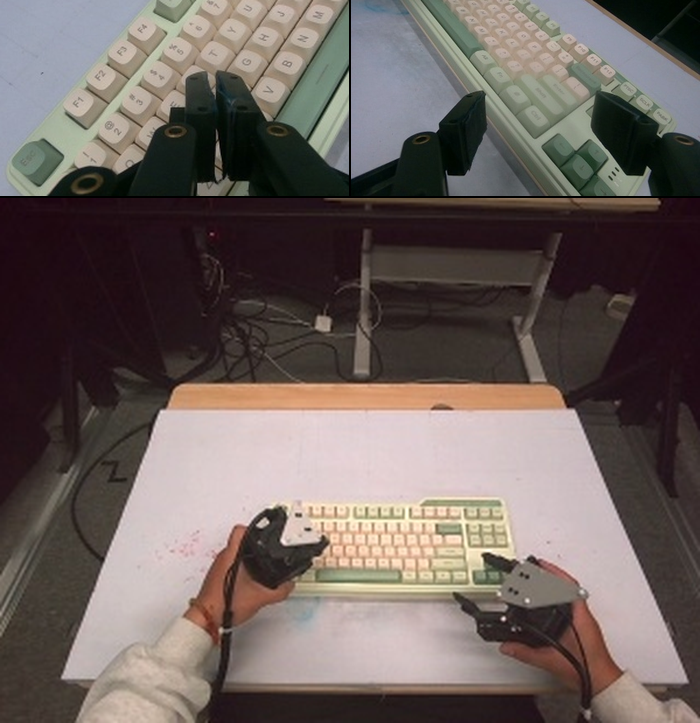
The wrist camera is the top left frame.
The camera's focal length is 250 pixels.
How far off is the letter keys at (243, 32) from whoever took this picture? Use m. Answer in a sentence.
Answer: The letter keys at (243, 32) lies at roughly 0.148 m from the camera.
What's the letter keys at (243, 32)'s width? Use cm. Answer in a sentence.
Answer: The span of the letter keys at (243, 32) from edge to edge is 1.7 cm.
